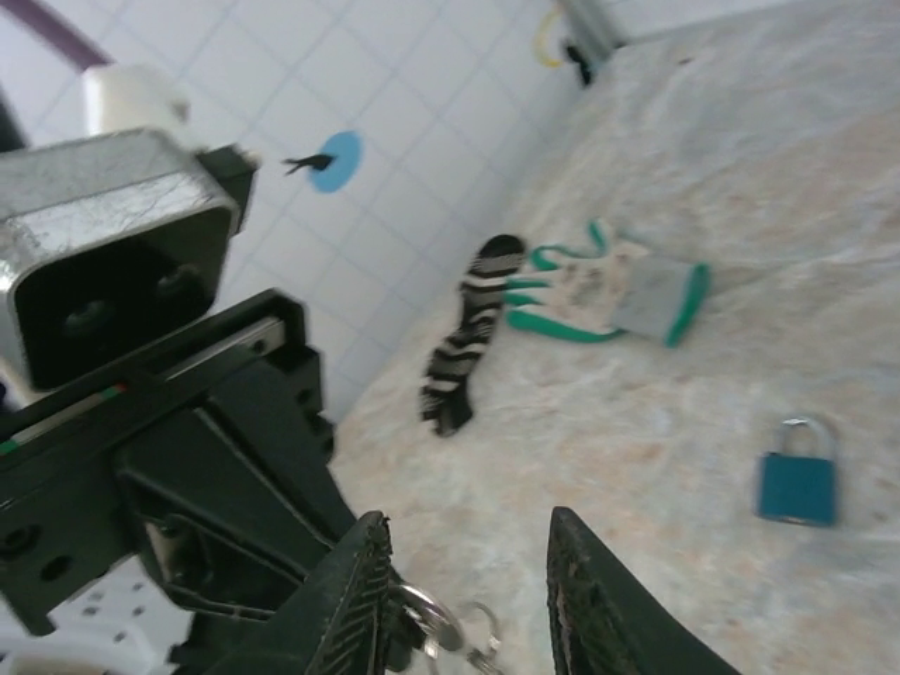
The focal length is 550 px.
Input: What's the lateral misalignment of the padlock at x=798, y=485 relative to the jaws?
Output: right by 18.4 centimeters
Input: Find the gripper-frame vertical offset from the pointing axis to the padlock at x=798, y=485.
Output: down by 13.1 centimeters
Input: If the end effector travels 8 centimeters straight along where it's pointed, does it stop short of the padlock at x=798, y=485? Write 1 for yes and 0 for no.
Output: 1
